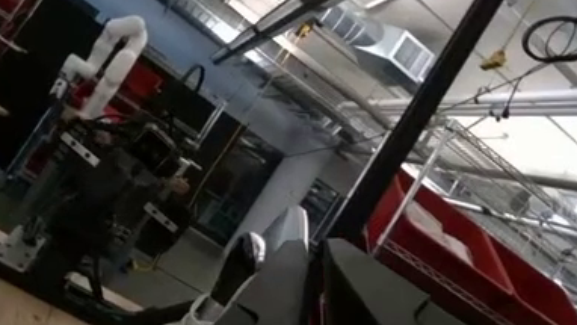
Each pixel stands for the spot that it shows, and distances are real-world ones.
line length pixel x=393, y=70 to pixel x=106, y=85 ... 2.0 metres
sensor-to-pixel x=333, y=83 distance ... 4.4 metres
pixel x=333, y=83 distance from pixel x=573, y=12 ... 2.1 metres
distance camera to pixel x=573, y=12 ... 2.6 metres
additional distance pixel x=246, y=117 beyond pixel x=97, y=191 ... 4.2 metres
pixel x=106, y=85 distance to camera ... 2.5 metres
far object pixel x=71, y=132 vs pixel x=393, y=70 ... pixel x=393, y=70
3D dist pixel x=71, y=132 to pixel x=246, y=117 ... 4.2 metres
